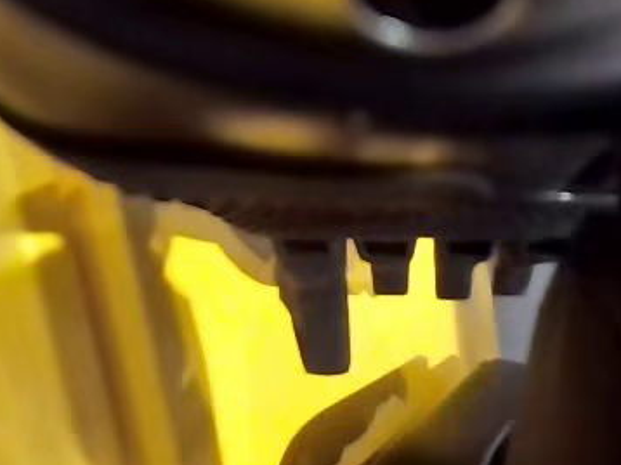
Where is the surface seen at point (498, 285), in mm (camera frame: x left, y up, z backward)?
(-48, -13, -129)

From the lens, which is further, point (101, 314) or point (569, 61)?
point (101, 314)

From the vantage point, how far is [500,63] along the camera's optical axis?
0.045 meters

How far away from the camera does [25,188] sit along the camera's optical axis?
10.0cm

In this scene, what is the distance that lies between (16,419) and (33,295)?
2.0 cm

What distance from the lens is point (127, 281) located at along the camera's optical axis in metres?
0.105

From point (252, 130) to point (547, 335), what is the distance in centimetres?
3.9

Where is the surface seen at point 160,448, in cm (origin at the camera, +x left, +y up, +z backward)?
(2.9, -4.2, -10.3)

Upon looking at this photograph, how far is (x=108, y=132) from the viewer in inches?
2.47

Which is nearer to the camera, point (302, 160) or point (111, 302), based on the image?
point (302, 160)

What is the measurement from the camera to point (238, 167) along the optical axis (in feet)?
0.206

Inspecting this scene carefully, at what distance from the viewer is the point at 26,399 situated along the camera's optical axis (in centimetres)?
9.5

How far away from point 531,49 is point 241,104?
27 mm

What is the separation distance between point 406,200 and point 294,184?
13 mm

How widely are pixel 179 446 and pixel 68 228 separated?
45mm

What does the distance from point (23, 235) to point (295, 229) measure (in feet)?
0.152

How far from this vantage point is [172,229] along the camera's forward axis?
4.48 inches

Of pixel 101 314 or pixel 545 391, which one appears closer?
pixel 545 391

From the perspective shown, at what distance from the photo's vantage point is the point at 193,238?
0.123 metres

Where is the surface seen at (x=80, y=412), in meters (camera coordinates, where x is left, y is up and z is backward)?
(0.040, -0.032, -0.098)

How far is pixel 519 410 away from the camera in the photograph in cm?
5.8
